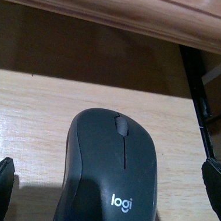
How far to the side of the end effector does the dark grey mouse at pixel <107, 182> lie?
Answer: It's 2 millimetres right.
Give me the range from the camera to the dark grey mouse at pixel <107, 182>.
Answer: The camera is 111 millimetres from the dark grey mouse at pixel <107, 182>.
Homework: in the wrist camera image, how far above or below the gripper axis is the dark grey mouse at pixel <107, 182>?
Answer: Jog 14 millimetres down.
